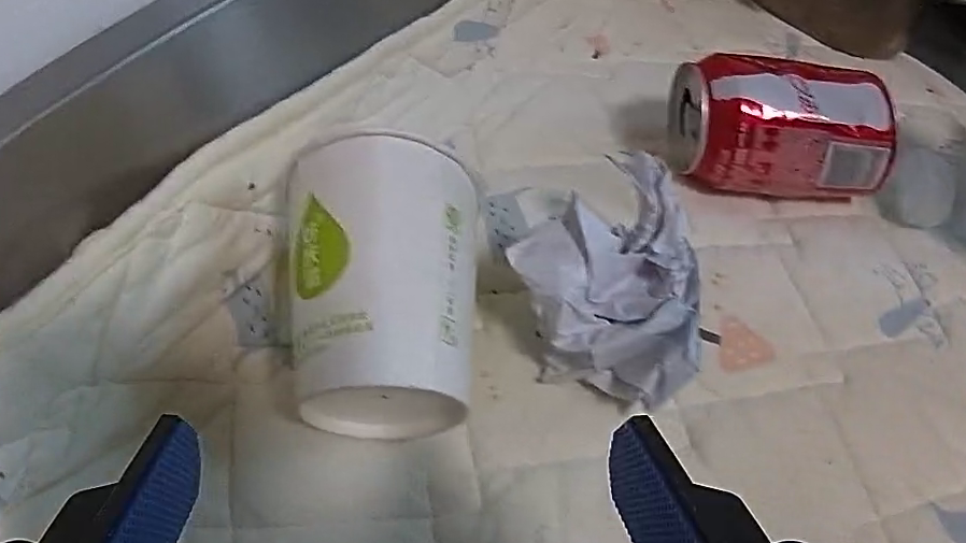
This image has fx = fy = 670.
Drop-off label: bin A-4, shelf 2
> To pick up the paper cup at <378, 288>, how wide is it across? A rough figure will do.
6 centimetres
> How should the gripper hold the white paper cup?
Gently, so it isn't crushed.
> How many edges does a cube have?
Twelve edges
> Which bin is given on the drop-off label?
Bin A-4
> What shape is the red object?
It is a cylinder, lying on its side.
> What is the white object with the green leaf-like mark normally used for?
It is a cup, normally used for holding drinks.
